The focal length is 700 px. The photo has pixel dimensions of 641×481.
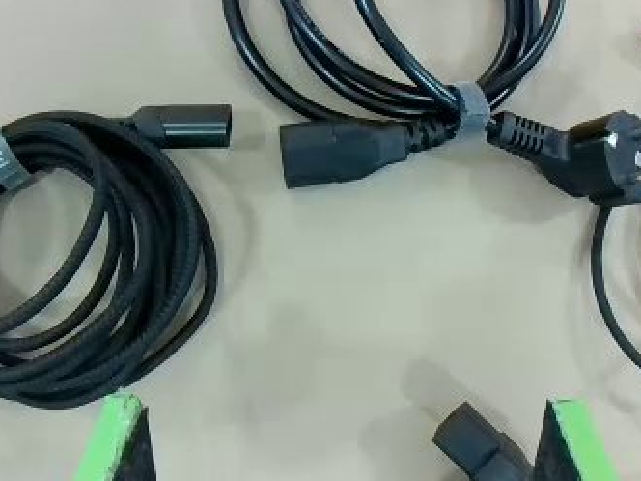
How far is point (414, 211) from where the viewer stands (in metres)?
0.269

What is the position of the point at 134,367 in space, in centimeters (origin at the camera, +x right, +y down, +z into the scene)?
(-6.5, 4.5, 23.9)

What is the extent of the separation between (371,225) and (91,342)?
0.367ft

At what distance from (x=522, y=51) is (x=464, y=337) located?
0.116 meters

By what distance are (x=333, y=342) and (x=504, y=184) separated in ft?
0.306

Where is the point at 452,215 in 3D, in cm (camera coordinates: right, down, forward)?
(5.1, -1.0, 27.1)

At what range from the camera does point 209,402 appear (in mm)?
250

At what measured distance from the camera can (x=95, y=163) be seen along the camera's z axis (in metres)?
0.216

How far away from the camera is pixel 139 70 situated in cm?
25.7

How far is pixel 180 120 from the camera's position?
0.229m

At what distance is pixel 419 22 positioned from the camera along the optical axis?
0.277m

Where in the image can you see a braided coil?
[58, 252]

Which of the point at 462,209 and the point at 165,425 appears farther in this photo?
the point at 462,209

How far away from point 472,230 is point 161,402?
135 mm

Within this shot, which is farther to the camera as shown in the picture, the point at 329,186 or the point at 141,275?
the point at 329,186

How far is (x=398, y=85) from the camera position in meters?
0.258

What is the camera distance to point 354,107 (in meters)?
0.270

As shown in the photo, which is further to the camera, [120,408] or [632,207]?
[632,207]
